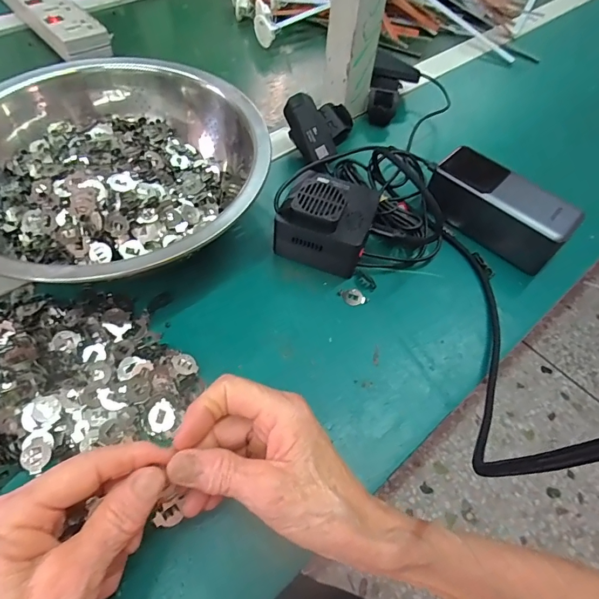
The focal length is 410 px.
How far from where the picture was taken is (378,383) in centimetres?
31.2

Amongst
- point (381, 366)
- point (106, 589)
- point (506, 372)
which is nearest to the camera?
point (106, 589)

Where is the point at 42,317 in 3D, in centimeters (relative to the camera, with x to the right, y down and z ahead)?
(-19.3, 1.4, 30.9)

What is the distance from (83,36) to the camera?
20.31 inches

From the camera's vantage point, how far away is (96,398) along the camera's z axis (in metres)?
0.28

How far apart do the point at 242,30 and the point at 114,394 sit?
0.61 m

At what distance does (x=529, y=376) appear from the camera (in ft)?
3.81

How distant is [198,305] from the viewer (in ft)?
1.13

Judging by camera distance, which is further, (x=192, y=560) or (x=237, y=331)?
(x=237, y=331)

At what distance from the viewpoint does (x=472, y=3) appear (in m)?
0.66

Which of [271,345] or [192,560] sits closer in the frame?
[192,560]

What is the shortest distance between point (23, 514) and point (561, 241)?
0.41 m

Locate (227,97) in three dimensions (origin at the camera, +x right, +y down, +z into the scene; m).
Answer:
(-0.066, -0.187, 0.382)

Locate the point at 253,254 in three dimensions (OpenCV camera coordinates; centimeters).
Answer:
(-4.2, -4.1, 37.8)

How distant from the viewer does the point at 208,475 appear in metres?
0.22

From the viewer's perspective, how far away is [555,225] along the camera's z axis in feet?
1.14

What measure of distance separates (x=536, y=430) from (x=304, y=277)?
3.436 ft

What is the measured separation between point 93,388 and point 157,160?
0.21m

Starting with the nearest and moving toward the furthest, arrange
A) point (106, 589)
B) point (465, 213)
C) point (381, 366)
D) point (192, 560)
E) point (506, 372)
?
point (106, 589), point (192, 560), point (381, 366), point (465, 213), point (506, 372)

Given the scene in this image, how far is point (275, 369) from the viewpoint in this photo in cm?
31.5

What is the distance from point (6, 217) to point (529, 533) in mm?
1155

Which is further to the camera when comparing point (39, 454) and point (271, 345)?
point (271, 345)

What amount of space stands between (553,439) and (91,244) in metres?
1.21
